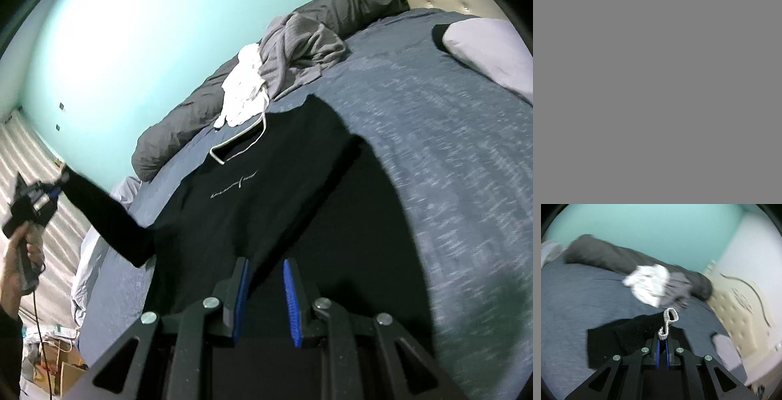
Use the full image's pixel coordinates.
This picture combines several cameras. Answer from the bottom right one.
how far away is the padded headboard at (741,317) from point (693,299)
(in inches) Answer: 24.2 in
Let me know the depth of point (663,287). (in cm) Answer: 71.4 cm
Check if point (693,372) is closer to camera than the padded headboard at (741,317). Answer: yes
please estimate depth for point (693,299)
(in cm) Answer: 107.7 cm
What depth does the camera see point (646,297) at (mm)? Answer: 658 mm
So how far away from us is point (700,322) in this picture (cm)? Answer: 80.7 cm
